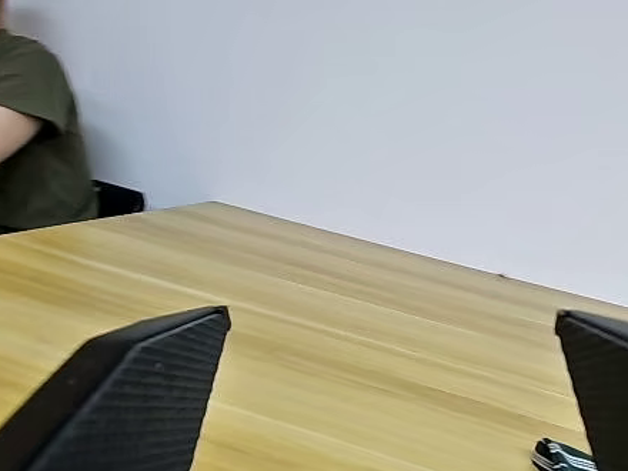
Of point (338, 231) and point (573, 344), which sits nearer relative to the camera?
point (573, 344)

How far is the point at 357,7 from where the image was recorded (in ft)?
2.699

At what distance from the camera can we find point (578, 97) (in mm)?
733

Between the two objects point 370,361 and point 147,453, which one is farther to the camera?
point 370,361

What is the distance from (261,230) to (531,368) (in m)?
0.534

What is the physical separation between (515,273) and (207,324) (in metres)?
0.865

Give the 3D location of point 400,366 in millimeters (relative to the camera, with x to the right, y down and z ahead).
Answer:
(95, 144, 457)

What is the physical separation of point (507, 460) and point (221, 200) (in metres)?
0.813

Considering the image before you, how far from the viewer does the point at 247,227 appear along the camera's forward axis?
0.845m

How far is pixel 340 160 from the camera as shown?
2.962ft

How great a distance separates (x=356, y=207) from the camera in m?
0.917

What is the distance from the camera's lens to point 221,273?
62.6 cm

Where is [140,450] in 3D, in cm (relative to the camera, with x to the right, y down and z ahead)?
(-2.7, 3.3, 6.9)

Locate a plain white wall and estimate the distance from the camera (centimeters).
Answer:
(484, 49), 76.8 centimeters

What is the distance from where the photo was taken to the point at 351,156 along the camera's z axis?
2.928 ft

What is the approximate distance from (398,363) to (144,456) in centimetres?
42.5

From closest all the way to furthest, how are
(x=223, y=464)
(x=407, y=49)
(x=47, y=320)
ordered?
1. (x=223, y=464)
2. (x=47, y=320)
3. (x=407, y=49)

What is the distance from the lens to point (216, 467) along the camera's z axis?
0.303 metres
